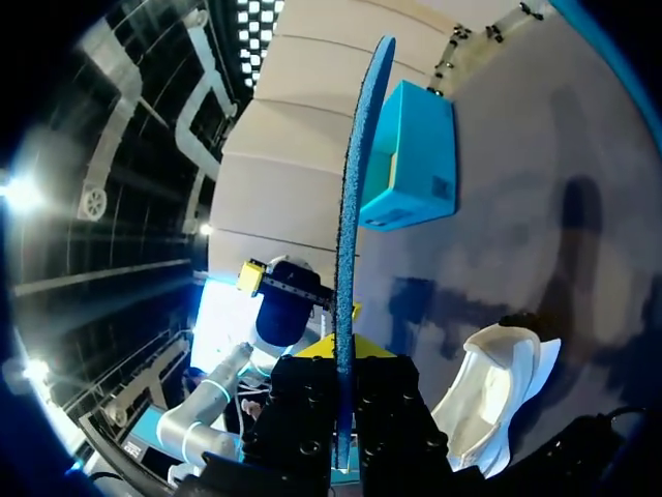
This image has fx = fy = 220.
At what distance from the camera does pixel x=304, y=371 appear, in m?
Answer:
It's roughly 0.077 metres from the lens.
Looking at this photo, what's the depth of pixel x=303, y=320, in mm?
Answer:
Somewhere near 279 millimetres.
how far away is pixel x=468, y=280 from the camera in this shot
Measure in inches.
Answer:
About 12.7 inches from the camera.
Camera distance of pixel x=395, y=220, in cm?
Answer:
About 53.2 centimetres.
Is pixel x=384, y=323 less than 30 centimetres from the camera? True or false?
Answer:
False
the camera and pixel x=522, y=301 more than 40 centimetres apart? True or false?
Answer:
False
